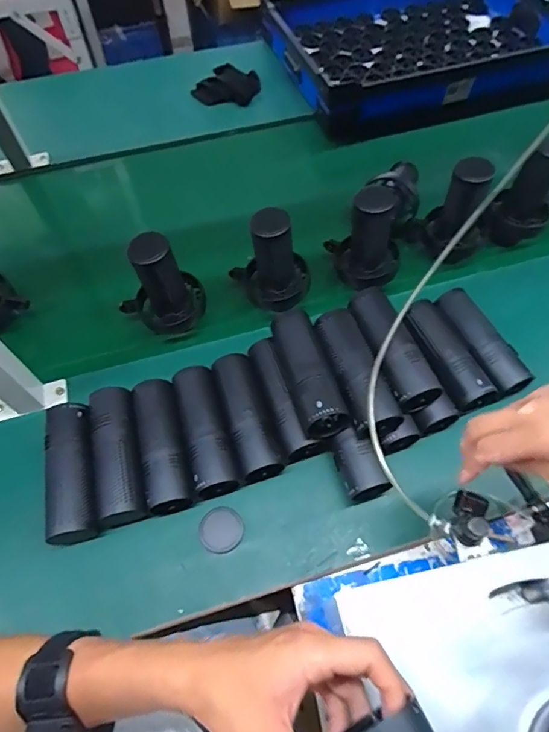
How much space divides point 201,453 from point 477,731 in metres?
0.359

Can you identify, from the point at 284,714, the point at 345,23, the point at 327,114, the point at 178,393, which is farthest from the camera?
the point at 345,23

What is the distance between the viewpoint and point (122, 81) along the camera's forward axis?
1191 millimetres

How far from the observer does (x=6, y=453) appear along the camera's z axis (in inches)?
24.59

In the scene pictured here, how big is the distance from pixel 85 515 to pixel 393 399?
377 millimetres

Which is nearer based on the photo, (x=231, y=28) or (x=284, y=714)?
(x=284, y=714)

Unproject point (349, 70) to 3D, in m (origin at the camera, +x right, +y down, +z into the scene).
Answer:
(0.172, -0.683, 1.057)

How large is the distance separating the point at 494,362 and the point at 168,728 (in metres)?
0.541

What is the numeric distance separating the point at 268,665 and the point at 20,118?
4.488 ft

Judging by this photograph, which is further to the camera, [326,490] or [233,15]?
[233,15]

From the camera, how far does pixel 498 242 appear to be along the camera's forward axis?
30.25 inches

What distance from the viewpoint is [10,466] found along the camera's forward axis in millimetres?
622

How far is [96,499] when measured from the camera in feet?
1.710

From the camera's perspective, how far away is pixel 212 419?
572 mm

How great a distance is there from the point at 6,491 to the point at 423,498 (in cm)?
54.7

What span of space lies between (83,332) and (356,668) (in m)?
0.665

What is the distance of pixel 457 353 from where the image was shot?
1.996 feet

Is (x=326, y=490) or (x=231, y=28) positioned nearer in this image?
(x=326, y=490)

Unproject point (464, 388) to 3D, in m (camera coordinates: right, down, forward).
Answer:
(0.238, 0.028, 0.574)

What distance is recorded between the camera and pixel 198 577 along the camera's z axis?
0.532m

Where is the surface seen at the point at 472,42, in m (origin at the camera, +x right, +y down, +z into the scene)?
(0.483, -0.792, 1.119)

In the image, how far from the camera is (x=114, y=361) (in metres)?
0.689

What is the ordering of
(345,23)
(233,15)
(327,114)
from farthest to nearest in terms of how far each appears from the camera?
(233,15), (345,23), (327,114)
